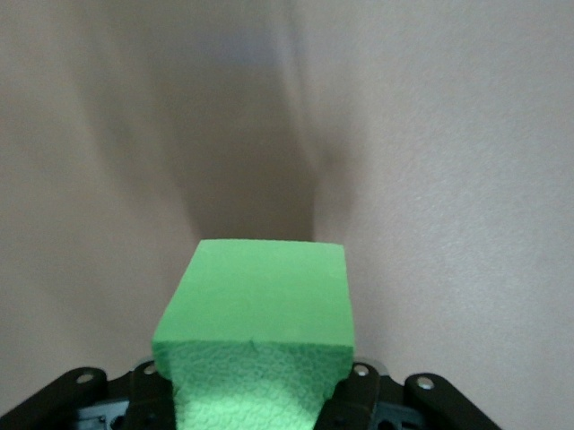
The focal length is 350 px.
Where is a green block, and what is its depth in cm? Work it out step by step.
Position in the image: (254, 342)
Edge pixels: (154, 334), (352, 334)
Span in the image = 352 - 154 = 198 px
Physical span ~ 5.8 cm
Depth = focal length * physical span / span in the image = 350 * 5.8 / 198 = 10.3 cm
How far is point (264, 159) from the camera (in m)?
0.184
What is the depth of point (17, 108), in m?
0.198
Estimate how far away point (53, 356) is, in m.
0.271
